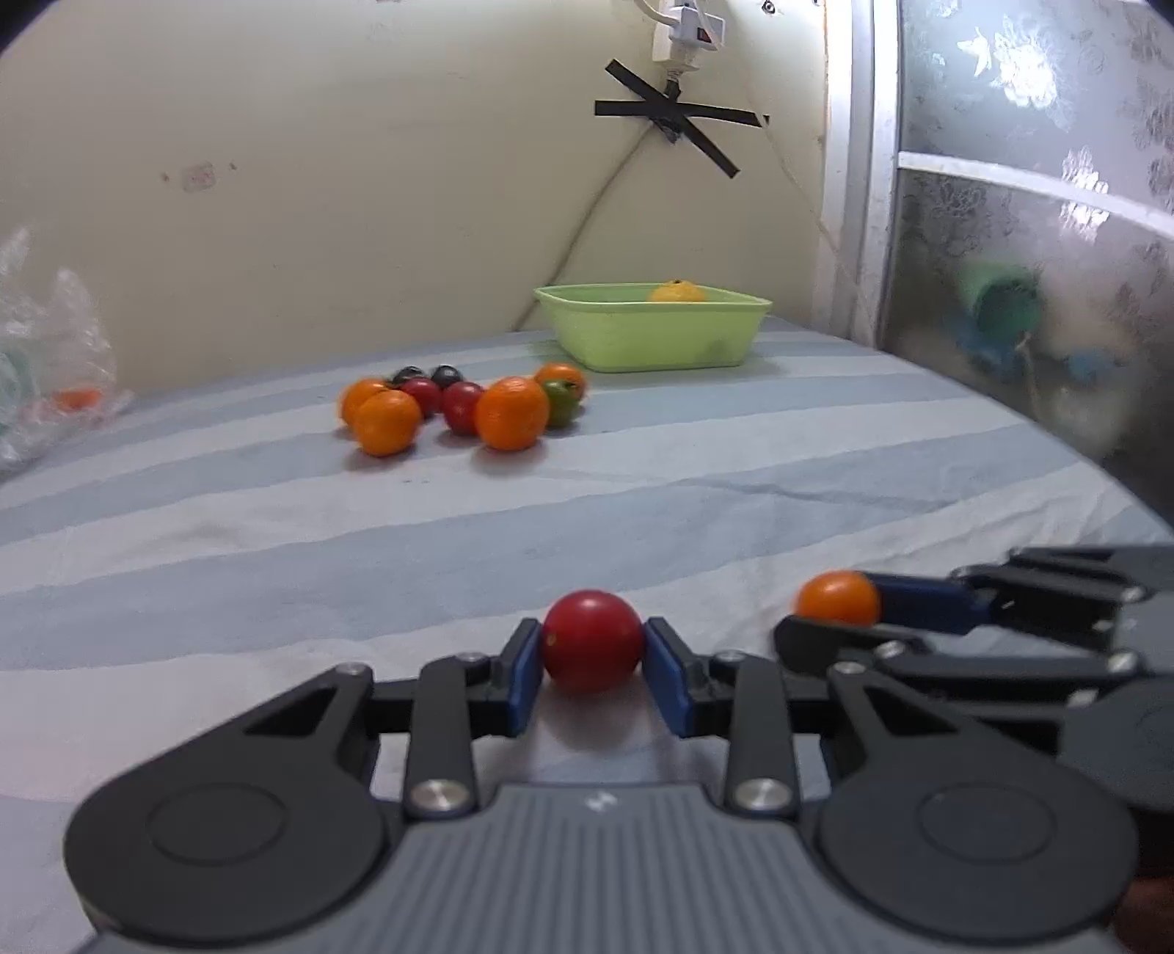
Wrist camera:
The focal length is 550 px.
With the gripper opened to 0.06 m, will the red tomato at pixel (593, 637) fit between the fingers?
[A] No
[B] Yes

[B] Yes

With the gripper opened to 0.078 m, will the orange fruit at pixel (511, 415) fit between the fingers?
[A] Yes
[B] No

[A] Yes

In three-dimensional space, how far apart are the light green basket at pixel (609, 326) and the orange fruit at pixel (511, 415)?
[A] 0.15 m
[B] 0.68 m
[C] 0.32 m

[A] 0.15 m

